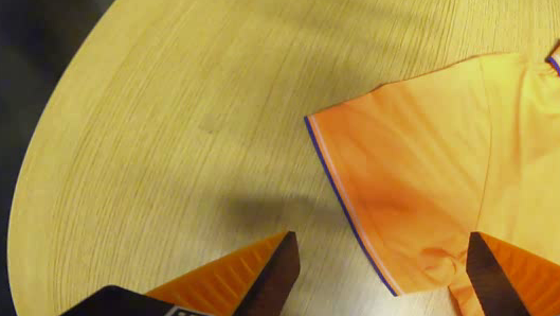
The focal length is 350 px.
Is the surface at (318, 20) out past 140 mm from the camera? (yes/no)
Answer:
yes
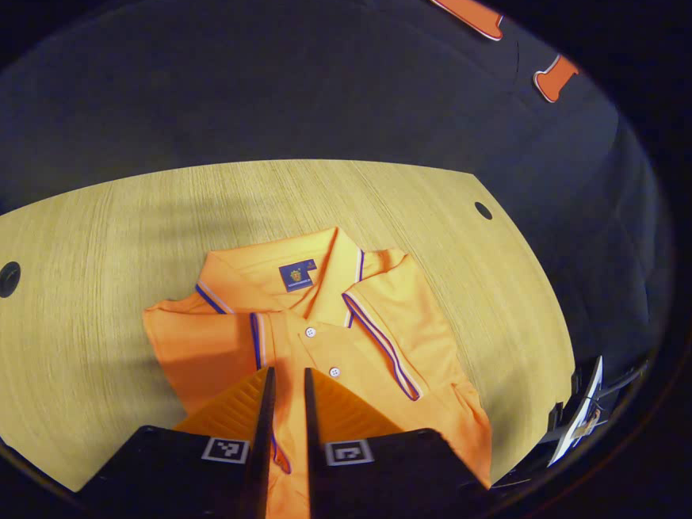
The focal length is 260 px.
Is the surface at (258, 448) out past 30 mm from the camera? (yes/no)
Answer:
yes
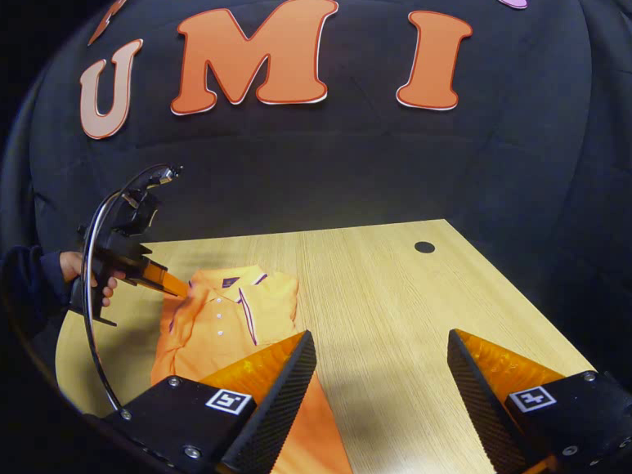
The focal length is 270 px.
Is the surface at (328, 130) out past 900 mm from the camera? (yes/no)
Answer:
no
